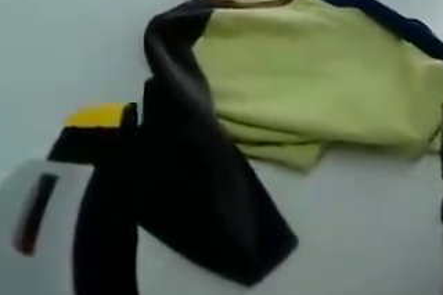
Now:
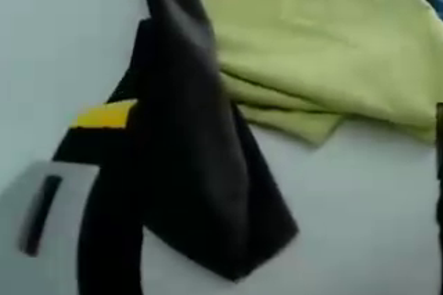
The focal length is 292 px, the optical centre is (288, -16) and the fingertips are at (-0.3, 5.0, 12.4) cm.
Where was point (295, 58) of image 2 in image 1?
[284, 98]
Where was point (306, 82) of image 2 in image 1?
[294, 118]
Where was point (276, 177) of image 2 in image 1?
[273, 198]
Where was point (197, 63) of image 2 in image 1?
[197, 111]
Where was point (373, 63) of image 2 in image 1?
[355, 93]
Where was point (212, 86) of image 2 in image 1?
[213, 131]
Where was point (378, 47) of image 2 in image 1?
[360, 78]
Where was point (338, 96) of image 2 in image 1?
[324, 127]
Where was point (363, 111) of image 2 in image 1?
[348, 138]
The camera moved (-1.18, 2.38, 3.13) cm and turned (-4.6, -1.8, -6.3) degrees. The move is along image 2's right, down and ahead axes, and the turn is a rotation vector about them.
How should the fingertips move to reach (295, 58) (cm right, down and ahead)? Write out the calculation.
In image 1: (284, 98)
Lens distortion: too large to triangulate
Estimated depth ≈ 23.2 cm
Right of the camera = (x − centre x) × depth / focal length = (295 − 288) × 23.2 / 292 = 0.6 cm
Down from the camera = (y − centre y) × depth / focal length = (58 − (-16)) × 23.2 / 292 = 5.9 cm
From the fingertips = (right, down, depth) − fingertips = (0.6, 5.9, 23.2) − (-0.3, 5.0, 12.4) = (0.9, 0.9, 10.8) cm
Between the fingers? no
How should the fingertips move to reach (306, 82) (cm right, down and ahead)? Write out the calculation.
In image 1: (294, 118)
Lens distortion: too large to triangulate
Estimated depth ≈ 20.2 cm
Right of the camera ≈ 1.3 cm
Down from the camera ≈ 7.0 cm
From the fingertips = (right, down, depth) − fingertips = (1.3, 7.0, 20.2) − (-0.3, 5.0, 12.4) = (1.6, 2.0, 7.8) cm
Between the fingers? no
